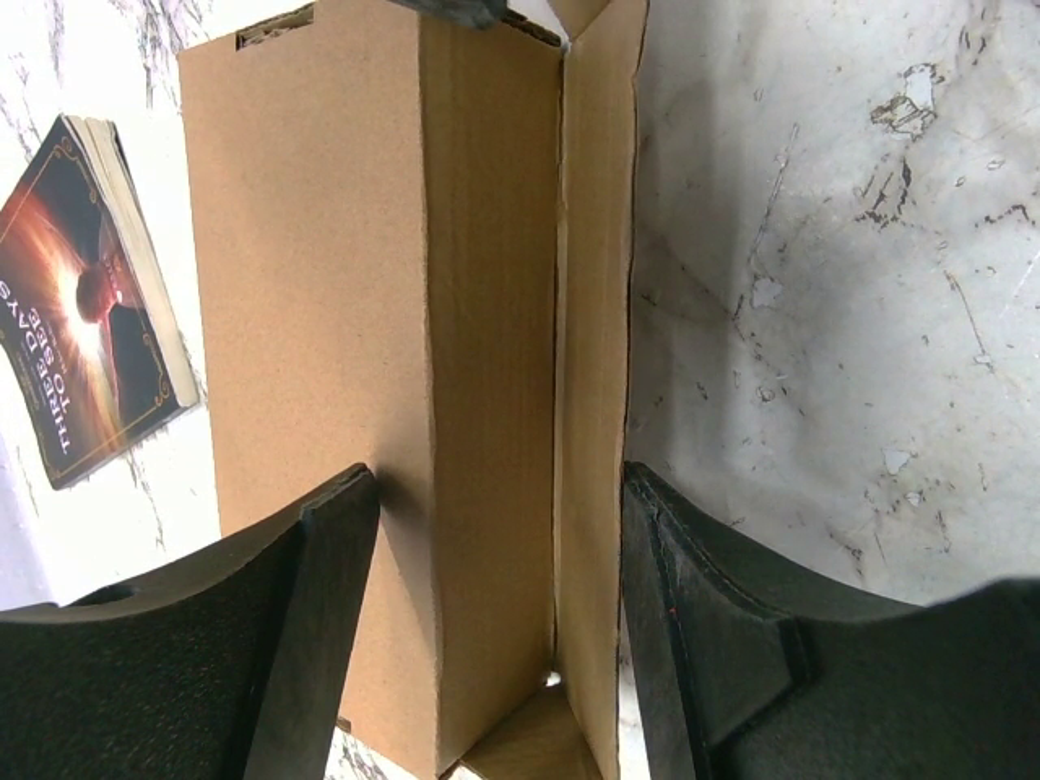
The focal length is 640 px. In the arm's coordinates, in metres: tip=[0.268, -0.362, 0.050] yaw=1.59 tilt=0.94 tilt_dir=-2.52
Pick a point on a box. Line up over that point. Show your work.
Box: pixel (410, 177)
Where the gripper would land: (495, 477)
Offset right in the picture ≈ -0.004 m
Offset up in the picture ≈ 0.065 m
Picture right, in the arm's axes = (cos(yaw), sin(yaw)) = (cos(1.59), sin(1.59)) = (-0.019, 1.000)
Picture up, in the arm's axes = (-sin(yaw), cos(yaw)) = (-1.000, -0.019)
Move = offset right * picture right + offset up * picture up = -0.004 * (-0.019, 1.000) + 0.065 * (-1.000, -0.019) = (-0.065, -0.005) m
Goal = tip + move = (0.268, -0.362) + (-0.065, -0.005) = (0.203, -0.367) m
Length of the move = sqrt((-0.065)^2 + (-0.005)^2) = 0.065 m
Lined up before moving (within 0.02 m)? 0.065 >= 0.02, so no
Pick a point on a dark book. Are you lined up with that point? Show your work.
Dark book: pixel (88, 329)
Where the gripper would land: (495, 477)
Offset right in the picture ≈ -0.295 m
Offset up in the picture ≈ 0.029 m
Picture right, in the arm's axes = (cos(yaw), sin(yaw)) = (cos(1.59), sin(1.59)) = (-0.019, 1.000)
Picture up, in the arm's axes = (-sin(yaw), cos(yaw)) = (-1.000, -0.019)
Move = offset right * picture right + offset up * picture up = -0.295 * (-0.019, 1.000) + 0.029 * (-1.000, -0.019) = (-0.023, -0.296) m
Goal = tip + move = (0.268, -0.362) + (-0.023, -0.296) = (0.245, -0.658) m
Length of the move = sqrt((-0.023)^2 + (-0.296)^2) = 0.297 m
Lined up (within 0.02 m)? 0.297 >= 0.02, so no
